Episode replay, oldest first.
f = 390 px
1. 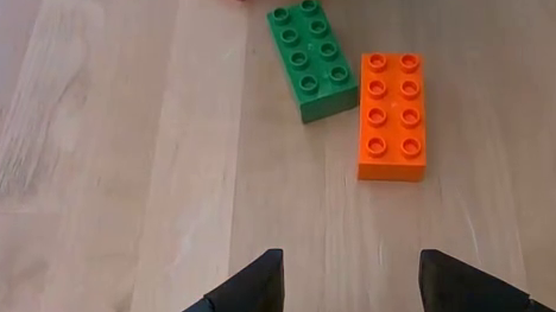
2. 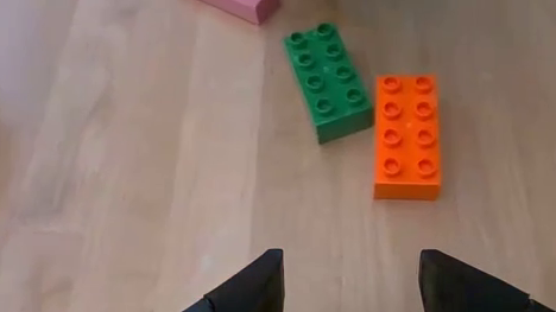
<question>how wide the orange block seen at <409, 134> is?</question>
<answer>3 centimeters</answer>
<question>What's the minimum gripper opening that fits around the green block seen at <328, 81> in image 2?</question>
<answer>3 centimeters</answer>
